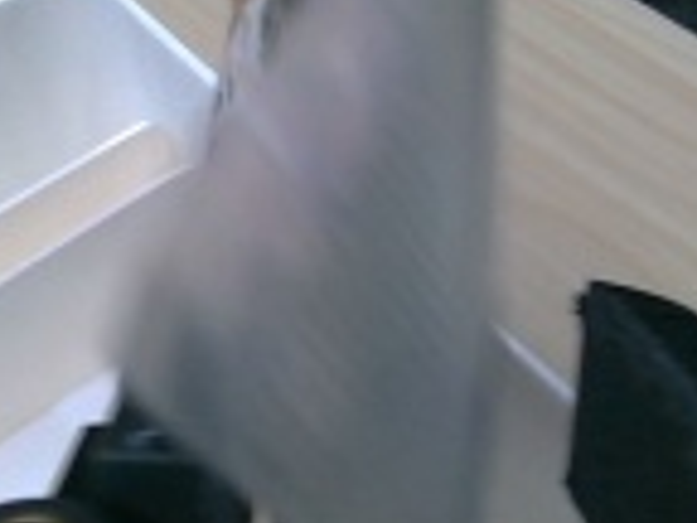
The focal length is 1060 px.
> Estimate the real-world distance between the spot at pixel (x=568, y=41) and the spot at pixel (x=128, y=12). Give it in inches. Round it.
7
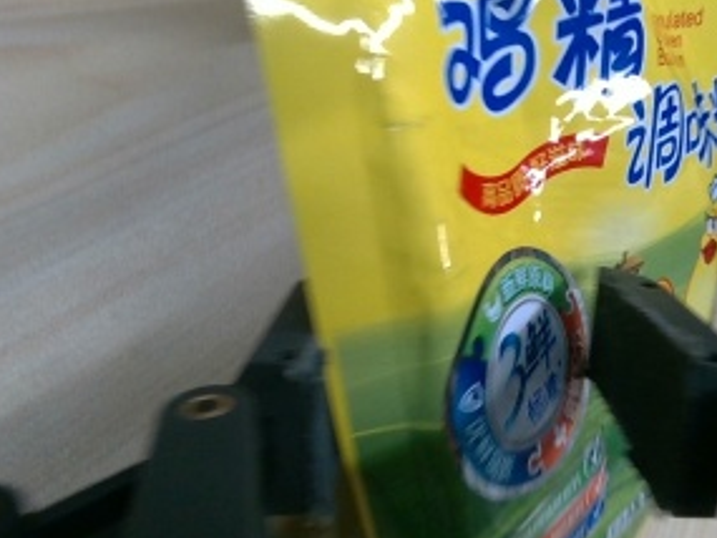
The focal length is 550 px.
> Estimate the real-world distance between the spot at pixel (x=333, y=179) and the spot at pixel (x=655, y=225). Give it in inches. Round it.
3
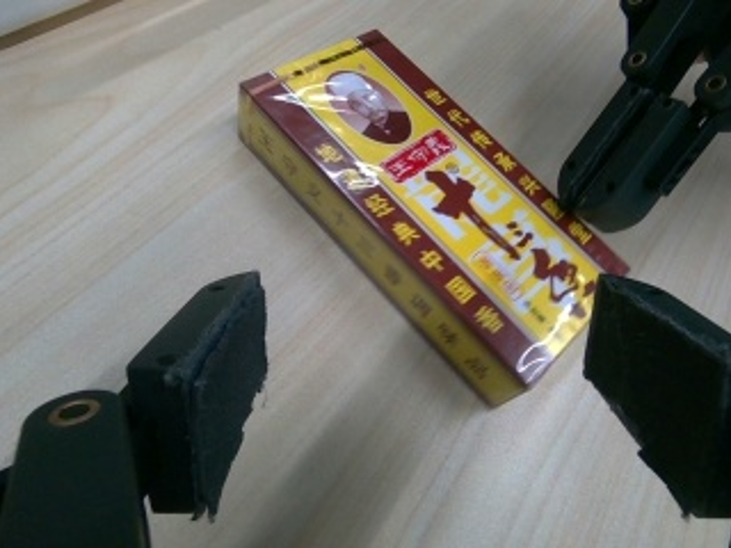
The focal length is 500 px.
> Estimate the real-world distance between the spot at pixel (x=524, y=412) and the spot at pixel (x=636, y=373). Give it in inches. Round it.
3
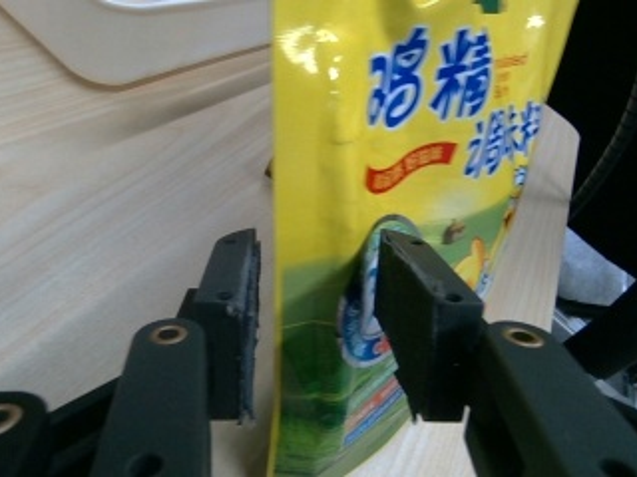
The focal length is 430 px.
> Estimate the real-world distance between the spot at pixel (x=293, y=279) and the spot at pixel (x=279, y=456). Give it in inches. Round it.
3
